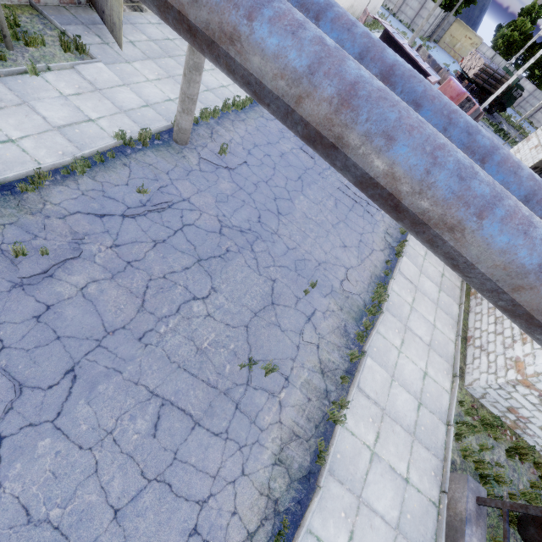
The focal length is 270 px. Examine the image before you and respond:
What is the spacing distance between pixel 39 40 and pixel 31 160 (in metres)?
4.75

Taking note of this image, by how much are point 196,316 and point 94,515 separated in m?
3.43

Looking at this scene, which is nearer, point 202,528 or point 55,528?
point 55,528

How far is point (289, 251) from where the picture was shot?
8227 millimetres

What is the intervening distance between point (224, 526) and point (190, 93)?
9502mm

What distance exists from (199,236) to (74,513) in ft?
18.2

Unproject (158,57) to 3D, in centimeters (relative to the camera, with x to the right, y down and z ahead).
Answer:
(-428, -816, 1034)

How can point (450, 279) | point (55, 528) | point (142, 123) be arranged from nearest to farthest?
point (55, 528) → point (142, 123) → point (450, 279)

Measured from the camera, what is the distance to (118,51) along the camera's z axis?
9.48m

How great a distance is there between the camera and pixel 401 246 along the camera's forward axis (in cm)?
1072

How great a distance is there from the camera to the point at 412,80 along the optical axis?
2.31 metres

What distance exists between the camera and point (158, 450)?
464cm

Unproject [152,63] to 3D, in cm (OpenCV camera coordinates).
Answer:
(-435, -762, 997)

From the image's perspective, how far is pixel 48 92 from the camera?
736 centimetres

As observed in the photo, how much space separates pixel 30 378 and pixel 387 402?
7625 millimetres

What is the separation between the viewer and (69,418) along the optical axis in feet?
14.3

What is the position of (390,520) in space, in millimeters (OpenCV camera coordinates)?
(2503, 5209, 5660)

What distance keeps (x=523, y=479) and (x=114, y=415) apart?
35.8 feet

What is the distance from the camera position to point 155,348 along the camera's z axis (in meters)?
5.36

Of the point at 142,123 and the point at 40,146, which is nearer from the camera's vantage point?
the point at 40,146

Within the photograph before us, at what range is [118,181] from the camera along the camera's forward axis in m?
6.91

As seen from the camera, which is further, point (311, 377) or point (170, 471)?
point (311, 377)

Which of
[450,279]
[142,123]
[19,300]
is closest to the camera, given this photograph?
[19,300]
